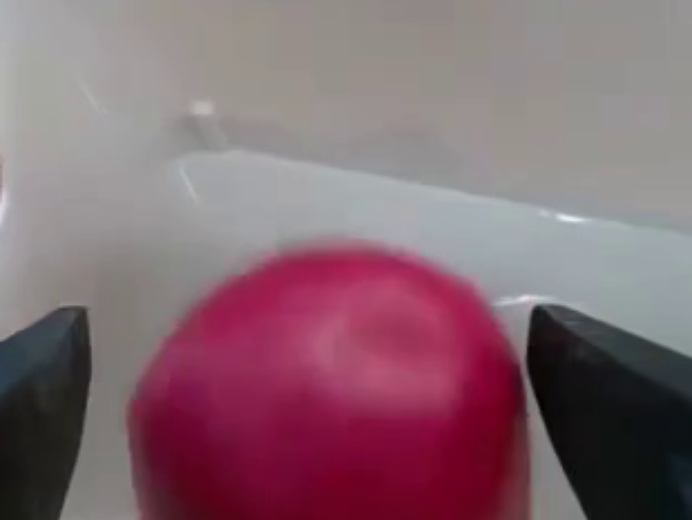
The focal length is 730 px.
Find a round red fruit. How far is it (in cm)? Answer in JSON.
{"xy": [333, 425], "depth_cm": 9.5}
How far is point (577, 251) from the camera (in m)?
0.155
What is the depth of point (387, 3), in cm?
11.9
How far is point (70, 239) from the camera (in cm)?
14.6
